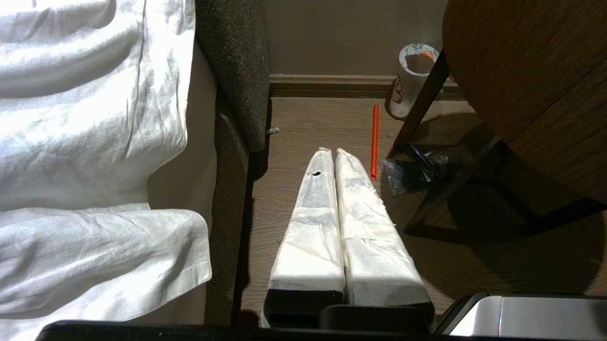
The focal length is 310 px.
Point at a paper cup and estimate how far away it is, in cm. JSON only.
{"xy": [410, 81], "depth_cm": 70.9}
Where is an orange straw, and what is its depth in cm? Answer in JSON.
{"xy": [374, 139], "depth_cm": 82.7}
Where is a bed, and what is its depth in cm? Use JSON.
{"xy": [95, 141], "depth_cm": 16.9}
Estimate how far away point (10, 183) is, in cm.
13.8
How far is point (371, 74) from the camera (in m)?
0.818
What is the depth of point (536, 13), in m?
0.230
